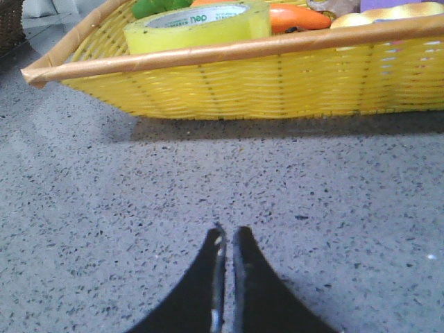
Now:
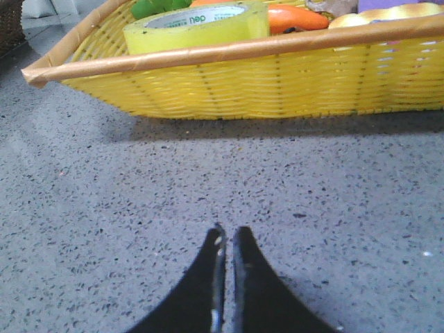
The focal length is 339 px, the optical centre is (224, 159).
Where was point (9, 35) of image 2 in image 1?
[9, 34]
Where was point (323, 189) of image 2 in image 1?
[326, 190]
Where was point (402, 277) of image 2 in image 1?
[406, 281]
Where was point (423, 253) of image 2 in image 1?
[427, 256]
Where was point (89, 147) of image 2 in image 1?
[89, 147]
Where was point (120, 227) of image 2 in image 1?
[120, 229]
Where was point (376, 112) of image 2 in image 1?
[379, 112]
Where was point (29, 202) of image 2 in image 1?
[29, 203]
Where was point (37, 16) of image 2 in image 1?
[38, 16]
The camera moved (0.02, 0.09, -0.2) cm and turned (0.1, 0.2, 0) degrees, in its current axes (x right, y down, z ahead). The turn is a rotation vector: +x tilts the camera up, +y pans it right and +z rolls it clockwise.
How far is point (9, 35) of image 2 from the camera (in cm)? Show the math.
Match in image 1: (9, 34)
Lens distortion: small
With the camera's turn undone = (9, 34) rotated by (-0.1, -0.2, 0) degrees = (7, 34)
Shift in x = 7 - 9 = -2 px, too small to triangulate
Estimated depth ~ 47.6 cm
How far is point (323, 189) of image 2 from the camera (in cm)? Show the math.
Match in image 1: (326, 190)
Lens distortion: small
With the camera's turn undone = (326, 190) rotated by (-0.1, -0.2, 0) degrees = (325, 191)
Shift in x = 325 - 323 = 2 px, too small to triangulate
Estimated depth ~ 18.8 cm
